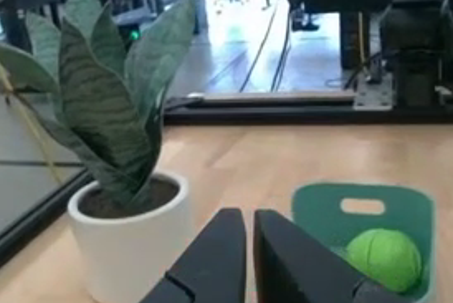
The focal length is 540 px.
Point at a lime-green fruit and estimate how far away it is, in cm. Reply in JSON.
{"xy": [384, 255], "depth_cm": 36.5}
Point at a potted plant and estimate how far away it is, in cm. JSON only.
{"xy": [104, 78], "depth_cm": 32.9}
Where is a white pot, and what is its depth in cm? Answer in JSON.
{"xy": [134, 247], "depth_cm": 38.2}
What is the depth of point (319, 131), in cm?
71.6
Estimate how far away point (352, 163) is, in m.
0.61
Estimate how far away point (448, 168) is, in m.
0.56
